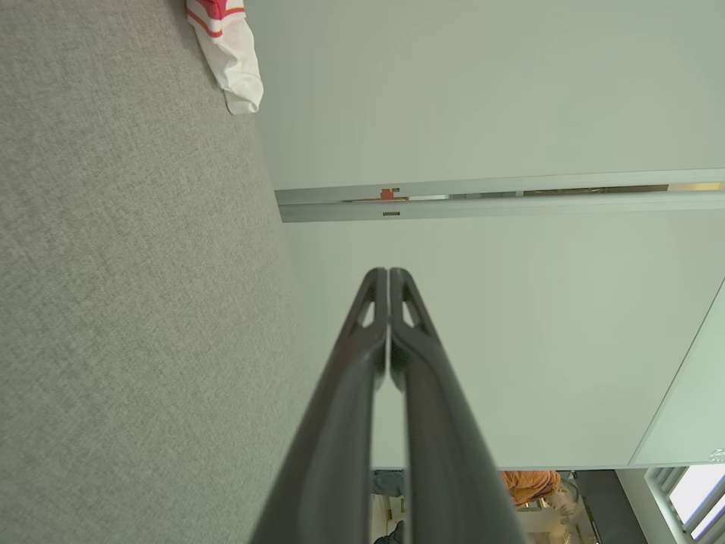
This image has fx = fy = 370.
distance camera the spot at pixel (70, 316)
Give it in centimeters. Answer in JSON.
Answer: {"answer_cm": 16.4}
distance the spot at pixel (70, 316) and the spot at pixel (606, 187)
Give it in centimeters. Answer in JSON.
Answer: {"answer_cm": 84.7}
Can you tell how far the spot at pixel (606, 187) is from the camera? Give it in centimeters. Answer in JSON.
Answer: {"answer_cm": 70.6}
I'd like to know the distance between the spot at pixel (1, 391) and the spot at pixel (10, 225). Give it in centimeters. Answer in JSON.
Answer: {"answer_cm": 6.2}
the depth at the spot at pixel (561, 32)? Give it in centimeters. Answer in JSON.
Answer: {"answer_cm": 54.5}
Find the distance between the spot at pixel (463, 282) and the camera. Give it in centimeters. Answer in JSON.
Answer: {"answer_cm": 84.3}
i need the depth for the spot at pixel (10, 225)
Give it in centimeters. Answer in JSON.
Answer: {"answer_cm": 13.9}
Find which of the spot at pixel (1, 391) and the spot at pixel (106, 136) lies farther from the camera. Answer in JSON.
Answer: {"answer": "spot at pixel (106, 136)"}
